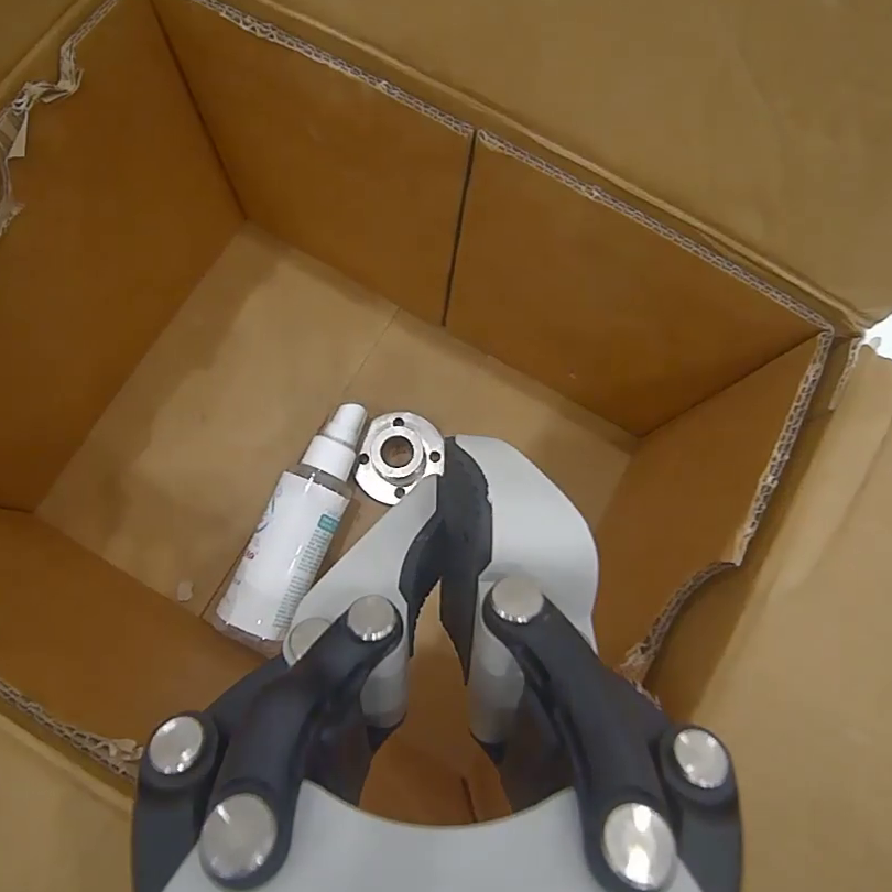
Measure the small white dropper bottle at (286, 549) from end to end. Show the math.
Real size ≈ 13.5 cm
Opposite edges: (242, 639), (358, 404)
Apparent size = √((358 − 242)² + (639 − 404)²) = 262 px
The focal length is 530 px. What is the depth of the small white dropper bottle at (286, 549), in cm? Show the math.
Depth = focal length × real size ÷ apparent size = 530 × 13.5 ÷ 262 = 27.3 cm
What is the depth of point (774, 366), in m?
0.197
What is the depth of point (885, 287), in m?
0.158
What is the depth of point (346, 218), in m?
0.270
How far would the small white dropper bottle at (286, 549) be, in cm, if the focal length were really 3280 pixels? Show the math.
Depth = focal length × real size ÷ apparent size = 3280 × 13.5 ÷ 262 = 169.0 cm
